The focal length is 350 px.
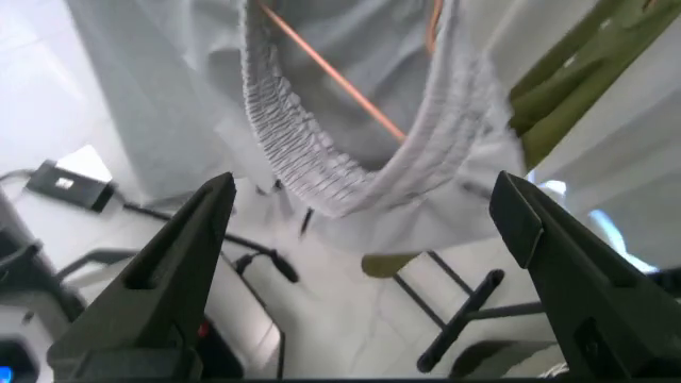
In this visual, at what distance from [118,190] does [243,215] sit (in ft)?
1.285

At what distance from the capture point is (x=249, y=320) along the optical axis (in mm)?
748

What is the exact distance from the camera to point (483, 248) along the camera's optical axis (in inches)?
45.45

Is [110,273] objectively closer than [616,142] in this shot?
Yes

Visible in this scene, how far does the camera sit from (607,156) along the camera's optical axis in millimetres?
1042

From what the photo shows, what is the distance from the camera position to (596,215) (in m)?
1.169

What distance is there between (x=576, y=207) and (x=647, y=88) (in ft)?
1.488

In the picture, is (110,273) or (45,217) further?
(45,217)

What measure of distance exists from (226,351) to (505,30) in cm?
119.6

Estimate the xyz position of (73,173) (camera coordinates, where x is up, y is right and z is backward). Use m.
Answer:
(0.049, -0.788, -1.024)

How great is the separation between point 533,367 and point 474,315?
1.160 feet

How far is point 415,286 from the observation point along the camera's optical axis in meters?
1.073

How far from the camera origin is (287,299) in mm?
1010

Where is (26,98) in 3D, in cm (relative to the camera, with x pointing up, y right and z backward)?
(30.8, -103.5, -113.6)

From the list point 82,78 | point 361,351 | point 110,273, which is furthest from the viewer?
point 82,78

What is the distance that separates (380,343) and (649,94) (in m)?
0.995

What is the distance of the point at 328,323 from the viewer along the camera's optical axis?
1.000 metres

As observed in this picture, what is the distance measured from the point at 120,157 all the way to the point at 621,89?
4.991ft

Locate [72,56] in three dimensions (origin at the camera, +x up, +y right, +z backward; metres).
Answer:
(0.484, -0.952, -1.231)

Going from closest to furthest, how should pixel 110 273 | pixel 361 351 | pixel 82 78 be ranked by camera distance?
1. pixel 110 273
2. pixel 361 351
3. pixel 82 78

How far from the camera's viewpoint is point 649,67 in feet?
2.842

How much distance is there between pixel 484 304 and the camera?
3.506 ft

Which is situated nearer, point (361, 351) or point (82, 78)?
point (361, 351)
